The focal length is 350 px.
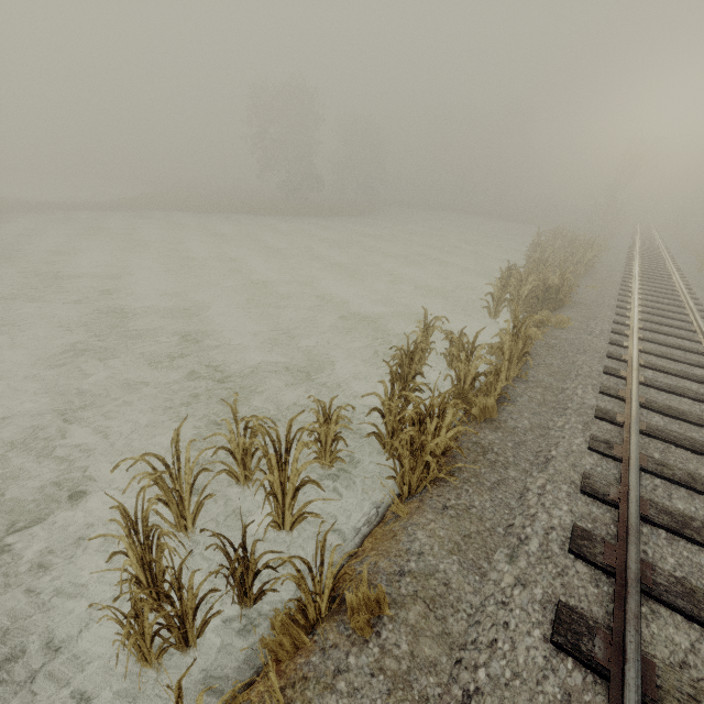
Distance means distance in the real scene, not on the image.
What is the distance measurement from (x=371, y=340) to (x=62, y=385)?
7.18 meters

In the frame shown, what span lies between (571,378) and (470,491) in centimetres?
422

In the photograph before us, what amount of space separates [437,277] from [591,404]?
40.0 feet

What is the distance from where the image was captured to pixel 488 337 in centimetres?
1103

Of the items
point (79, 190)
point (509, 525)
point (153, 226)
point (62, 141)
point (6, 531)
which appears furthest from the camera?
point (62, 141)

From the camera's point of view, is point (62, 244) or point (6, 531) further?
point (62, 244)

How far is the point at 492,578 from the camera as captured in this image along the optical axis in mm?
3422

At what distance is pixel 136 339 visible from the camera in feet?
30.0

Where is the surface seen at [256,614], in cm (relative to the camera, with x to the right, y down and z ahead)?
(-100, 276, 371)

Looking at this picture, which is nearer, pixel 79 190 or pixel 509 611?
pixel 509 611

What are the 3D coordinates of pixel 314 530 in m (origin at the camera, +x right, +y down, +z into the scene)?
(-0.50, 2.35, 4.64)

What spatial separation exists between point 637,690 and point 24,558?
5955 mm

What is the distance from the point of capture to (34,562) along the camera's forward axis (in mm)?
4012

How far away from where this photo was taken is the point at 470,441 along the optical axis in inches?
210

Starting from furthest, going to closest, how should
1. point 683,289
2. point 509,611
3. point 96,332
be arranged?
point 683,289 → point 96,332 → point 509,611

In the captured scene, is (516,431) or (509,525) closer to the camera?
(509,525)

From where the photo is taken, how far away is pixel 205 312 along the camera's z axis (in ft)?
36.6

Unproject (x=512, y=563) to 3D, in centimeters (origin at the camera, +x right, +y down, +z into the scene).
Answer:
(159, 211, 350)

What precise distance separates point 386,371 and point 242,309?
5.74 metres

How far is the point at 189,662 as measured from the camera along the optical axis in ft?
10.9

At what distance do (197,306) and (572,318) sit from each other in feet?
39.1

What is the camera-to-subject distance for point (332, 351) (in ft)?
30.8
